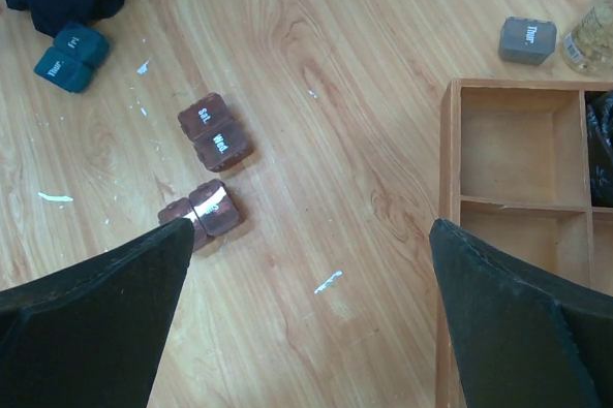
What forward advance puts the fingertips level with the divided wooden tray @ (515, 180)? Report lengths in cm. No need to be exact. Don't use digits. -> twelve centimetres
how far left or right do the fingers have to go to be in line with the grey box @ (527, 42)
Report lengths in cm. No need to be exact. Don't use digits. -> right sixteen centimetres
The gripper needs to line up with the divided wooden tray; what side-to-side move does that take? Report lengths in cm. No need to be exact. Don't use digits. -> right fifteen centimetres
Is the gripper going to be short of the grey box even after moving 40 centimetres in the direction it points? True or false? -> false
